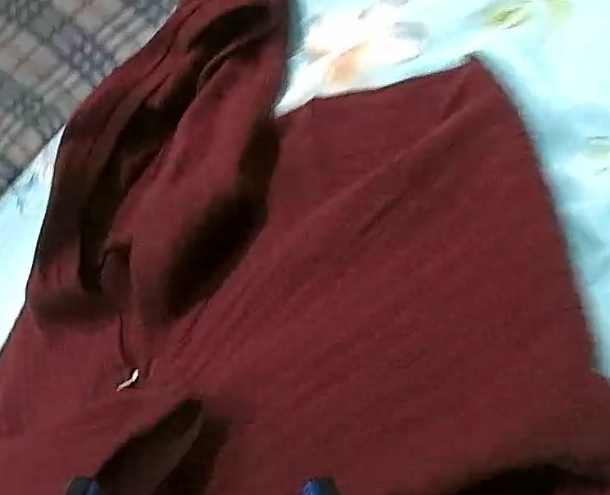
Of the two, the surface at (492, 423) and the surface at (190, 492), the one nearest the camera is the surface at (492, 423).
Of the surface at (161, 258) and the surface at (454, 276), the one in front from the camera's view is the surface at (454, 276).
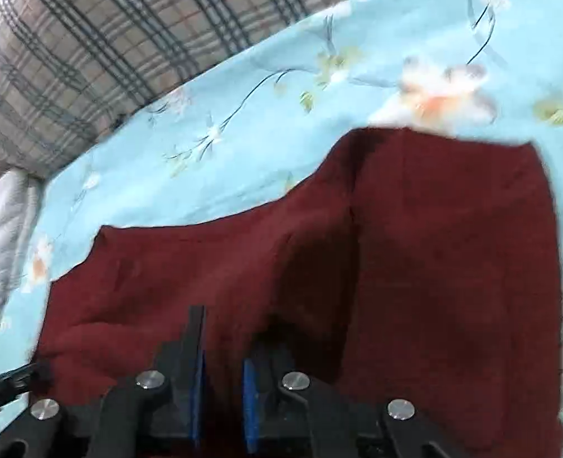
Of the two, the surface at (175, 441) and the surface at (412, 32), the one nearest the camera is the surface at (175, 441).
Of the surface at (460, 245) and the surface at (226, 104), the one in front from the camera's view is the surface at (460, 245).
